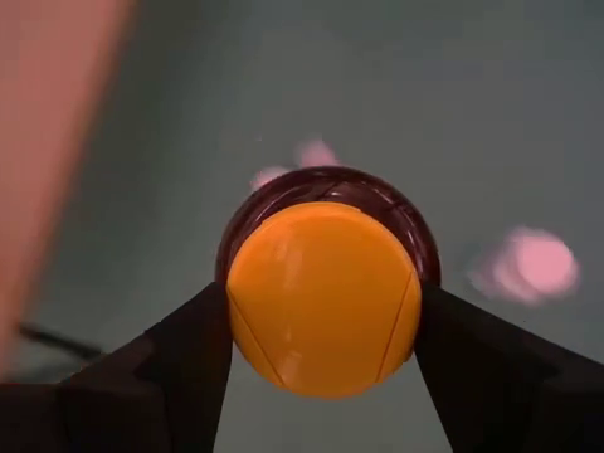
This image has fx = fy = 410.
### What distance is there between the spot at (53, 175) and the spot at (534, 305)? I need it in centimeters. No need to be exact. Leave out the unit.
39

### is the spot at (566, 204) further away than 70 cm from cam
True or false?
False.

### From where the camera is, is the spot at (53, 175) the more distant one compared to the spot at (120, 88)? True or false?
False.

